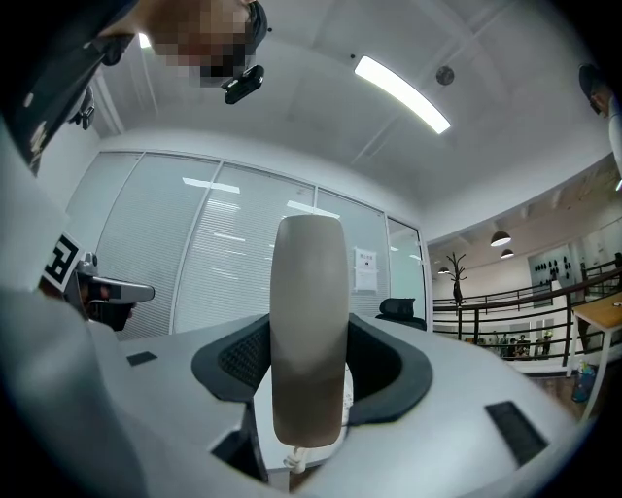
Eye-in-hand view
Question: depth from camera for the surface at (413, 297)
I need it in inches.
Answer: Close to 71.1 inches.

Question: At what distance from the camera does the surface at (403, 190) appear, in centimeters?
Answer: Close to 230.7 centimeters.

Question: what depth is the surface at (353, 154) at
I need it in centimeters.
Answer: Approximately 205.2 centimeters.

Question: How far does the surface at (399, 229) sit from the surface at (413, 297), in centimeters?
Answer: Roughly 102.4 centimeters in a straight line.

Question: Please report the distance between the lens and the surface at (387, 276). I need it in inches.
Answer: 64.9 inches, roughly.

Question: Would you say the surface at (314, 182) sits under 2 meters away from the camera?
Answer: Yes.

